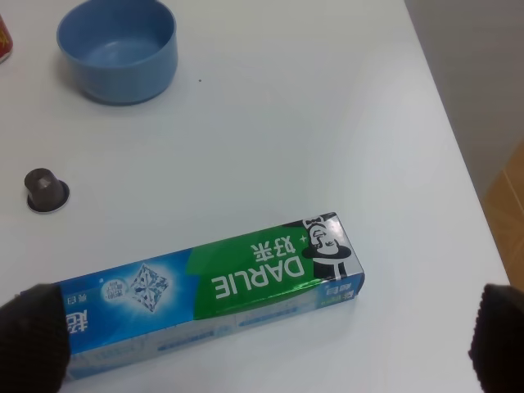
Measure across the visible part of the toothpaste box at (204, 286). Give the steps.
Real size ≈ 6.3 cm
Edges: (193, 247), (219, 337)
Size in the image = sqrt((219 - 193)^2 + (337 - 247)^2) = 94 px
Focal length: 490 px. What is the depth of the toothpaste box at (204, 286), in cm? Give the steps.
Distance from the camera = focal length * real size / size in the image = 490 * 6.3 / 94 = 32.8 cm
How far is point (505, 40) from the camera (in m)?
0.730
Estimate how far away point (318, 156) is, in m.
0.456
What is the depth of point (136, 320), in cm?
30.5
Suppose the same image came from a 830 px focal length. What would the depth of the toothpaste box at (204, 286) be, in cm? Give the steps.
Distance from the camera = focal length * real size / size in the image = 830 * 6.3 / 94 = 55.6 cm
